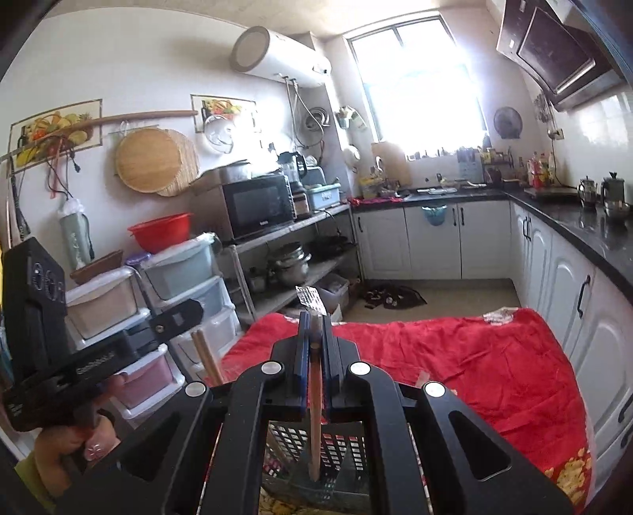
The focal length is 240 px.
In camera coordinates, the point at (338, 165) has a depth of two hundred eleven centimetres.
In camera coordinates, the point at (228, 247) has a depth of one hundred one centimetres.
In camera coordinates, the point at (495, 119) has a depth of one hundred forty centimetres.
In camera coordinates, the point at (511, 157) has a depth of one hundred forty centimetres.
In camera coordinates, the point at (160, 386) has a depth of seventy-four centimetres.
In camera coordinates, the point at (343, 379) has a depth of eight centimetres.
